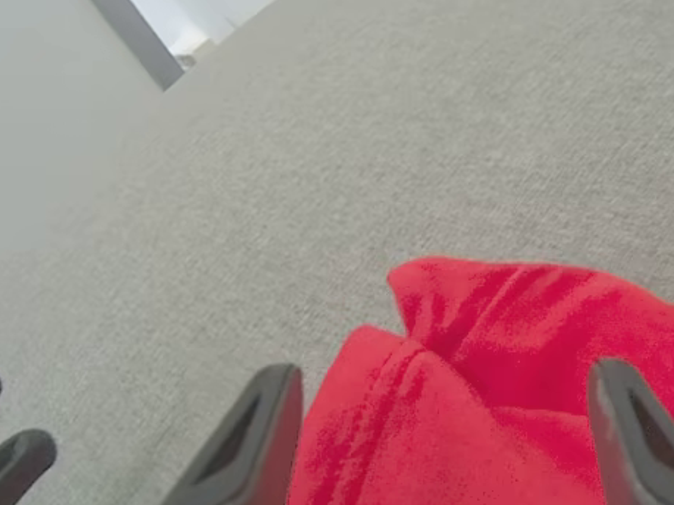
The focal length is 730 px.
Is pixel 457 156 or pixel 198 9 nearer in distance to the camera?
pixel 457 156

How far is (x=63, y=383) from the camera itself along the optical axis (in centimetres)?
33.6

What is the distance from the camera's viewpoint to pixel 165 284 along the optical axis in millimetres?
346

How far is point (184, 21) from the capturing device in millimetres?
1020

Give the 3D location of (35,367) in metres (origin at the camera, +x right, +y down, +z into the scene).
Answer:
(-0.141, 0.056, 0.362)

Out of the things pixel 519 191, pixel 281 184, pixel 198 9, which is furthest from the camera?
pixel 198 9

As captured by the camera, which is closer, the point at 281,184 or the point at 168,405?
the point at 168,405

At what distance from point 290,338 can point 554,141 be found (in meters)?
0.123

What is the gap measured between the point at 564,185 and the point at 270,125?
209 millimetres

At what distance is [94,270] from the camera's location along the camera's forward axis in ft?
1.319

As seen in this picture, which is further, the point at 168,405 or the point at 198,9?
the point at 198,9

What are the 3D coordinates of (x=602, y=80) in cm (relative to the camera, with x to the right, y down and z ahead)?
(10.4, -6.9, 28.3)

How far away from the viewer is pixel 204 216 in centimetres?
37.3

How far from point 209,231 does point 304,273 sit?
0.087 m

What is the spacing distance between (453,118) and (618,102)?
0.251ft

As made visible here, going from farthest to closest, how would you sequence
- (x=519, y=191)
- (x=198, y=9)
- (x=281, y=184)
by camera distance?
(x=198, y=9) → (x=281, y=184) → (x=519, y=191)

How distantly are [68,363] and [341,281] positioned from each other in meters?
0.149

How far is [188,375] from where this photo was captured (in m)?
0.286

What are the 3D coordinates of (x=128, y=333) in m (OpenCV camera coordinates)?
(-0.091, 0.037, 0.334)

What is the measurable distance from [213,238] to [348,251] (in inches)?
3.55

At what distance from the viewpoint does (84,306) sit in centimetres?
37.9

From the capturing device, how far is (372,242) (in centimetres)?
28.1

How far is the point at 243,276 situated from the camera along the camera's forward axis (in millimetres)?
313
